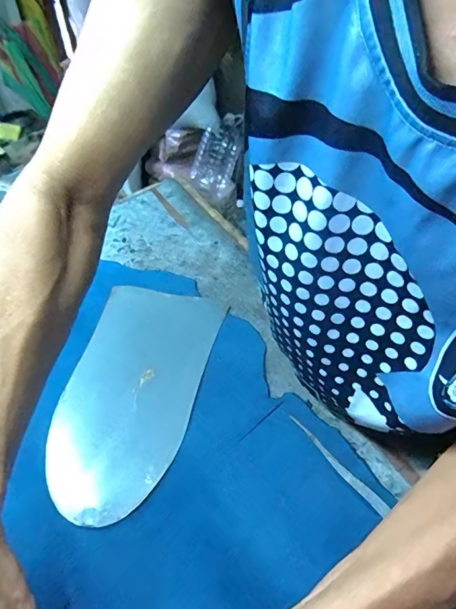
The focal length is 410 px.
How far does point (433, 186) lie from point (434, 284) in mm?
62

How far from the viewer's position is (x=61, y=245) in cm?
29.9

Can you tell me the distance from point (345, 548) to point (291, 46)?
388 mm

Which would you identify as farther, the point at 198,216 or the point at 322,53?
the point at 198,216

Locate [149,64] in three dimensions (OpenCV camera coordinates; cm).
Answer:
(-4.8, -14.4, 24.4)

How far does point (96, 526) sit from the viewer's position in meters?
0.38

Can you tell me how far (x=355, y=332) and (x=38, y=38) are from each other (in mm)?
1382

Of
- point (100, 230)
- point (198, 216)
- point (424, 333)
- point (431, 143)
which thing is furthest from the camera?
point (198, 216)

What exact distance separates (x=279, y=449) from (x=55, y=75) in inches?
54.78

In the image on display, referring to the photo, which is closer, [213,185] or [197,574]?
[197,574]

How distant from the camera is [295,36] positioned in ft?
0.66

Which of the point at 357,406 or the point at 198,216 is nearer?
the point at 357,406

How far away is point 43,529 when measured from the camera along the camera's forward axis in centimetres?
38.9

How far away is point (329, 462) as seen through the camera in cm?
41.9

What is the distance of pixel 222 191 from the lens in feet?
6.55

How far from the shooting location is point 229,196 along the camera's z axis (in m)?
2.01

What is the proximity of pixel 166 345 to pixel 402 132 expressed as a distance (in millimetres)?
389

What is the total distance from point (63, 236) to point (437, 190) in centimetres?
24.7

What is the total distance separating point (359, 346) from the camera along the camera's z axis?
310 millimetres

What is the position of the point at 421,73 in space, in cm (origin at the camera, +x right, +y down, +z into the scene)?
(8.4, -10.0, 17.6)

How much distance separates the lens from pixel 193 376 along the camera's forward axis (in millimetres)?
490

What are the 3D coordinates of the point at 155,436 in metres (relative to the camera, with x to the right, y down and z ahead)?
(-0.079, 0.144, 0.444)

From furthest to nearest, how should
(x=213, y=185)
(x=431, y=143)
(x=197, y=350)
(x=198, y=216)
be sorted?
(x=213, y=185) > (x=198, y=216) > (x=197, y=350) > (x=431, y=143)
